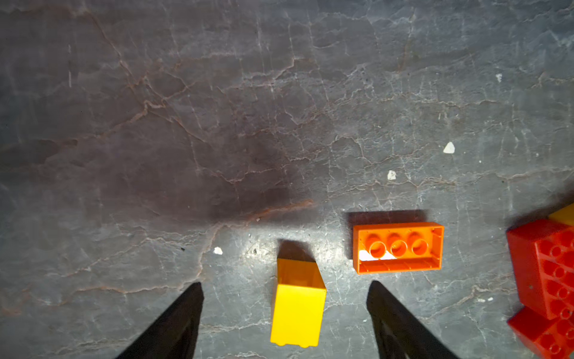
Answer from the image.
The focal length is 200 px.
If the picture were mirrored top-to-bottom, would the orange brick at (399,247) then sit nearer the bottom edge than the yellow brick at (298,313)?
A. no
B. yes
B.
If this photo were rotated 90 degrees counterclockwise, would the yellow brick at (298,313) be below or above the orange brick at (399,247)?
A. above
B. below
B.
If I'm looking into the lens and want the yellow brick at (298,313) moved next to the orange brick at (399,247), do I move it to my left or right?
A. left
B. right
A.
